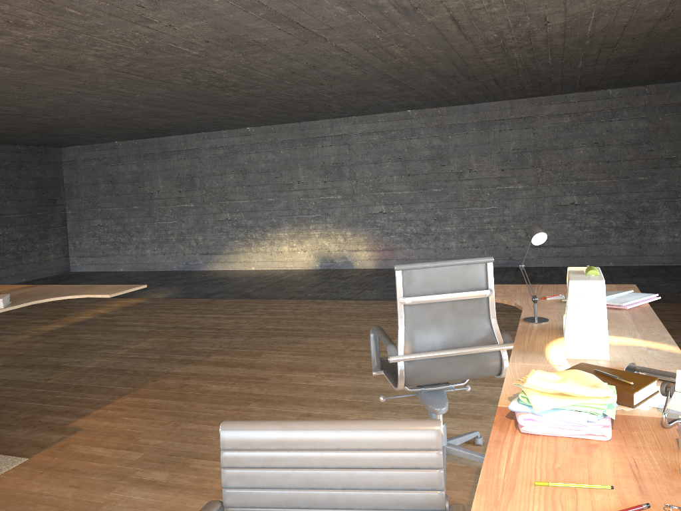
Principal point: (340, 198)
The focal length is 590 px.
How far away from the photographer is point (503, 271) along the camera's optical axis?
346 inches

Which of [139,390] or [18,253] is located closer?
[139,390]

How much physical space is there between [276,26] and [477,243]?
6.14m

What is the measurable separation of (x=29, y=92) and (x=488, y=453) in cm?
607

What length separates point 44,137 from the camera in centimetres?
1013

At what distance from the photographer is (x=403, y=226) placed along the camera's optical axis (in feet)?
32.0

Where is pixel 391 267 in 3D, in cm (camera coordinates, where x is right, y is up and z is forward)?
(86, -115, 986)

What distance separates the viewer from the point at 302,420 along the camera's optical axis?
1.28 metres

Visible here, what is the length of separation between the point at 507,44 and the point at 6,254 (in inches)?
388

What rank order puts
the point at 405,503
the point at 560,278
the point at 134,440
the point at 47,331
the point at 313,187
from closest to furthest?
1. the point at 405,503
2. the point at 134,440
3. the point at 47,331
4. the point at 560,278
5. the point at 313,187

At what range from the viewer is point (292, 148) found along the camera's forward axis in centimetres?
1040

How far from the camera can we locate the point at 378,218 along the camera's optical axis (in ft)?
32.5

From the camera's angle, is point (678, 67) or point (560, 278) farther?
point (560, 278)

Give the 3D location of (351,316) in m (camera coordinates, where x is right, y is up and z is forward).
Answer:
(0.11, -1.22, 6.10)

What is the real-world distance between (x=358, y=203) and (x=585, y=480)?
8846 mm

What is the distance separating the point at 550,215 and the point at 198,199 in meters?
6.28

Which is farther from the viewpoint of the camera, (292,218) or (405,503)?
(292,218)

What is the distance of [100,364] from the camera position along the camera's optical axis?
4.89m

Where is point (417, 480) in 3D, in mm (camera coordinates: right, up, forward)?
(159, -582, 1213)

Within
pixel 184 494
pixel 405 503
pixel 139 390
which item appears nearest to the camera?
pixel 405 503

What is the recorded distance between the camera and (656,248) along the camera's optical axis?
847cm

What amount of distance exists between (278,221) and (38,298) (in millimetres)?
6686

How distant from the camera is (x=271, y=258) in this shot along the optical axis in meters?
10.6
